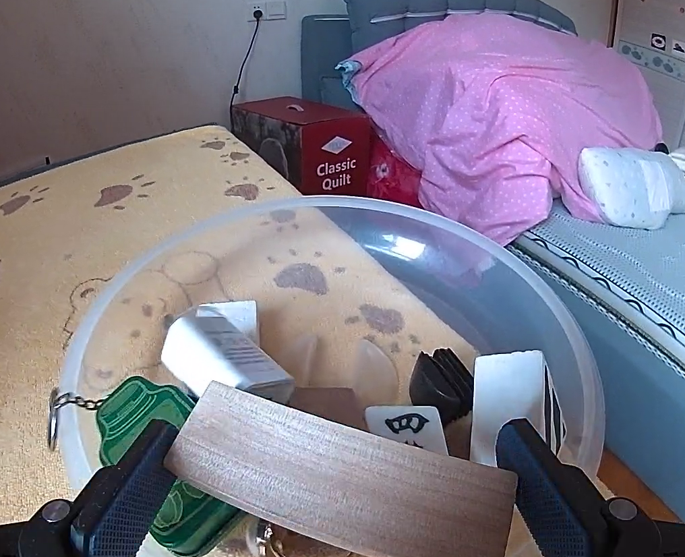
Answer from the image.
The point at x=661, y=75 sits 2.36m from the camera.
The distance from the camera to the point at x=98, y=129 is 1.34m.
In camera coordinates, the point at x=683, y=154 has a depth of 1.45m.
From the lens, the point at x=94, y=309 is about 0.17m away.
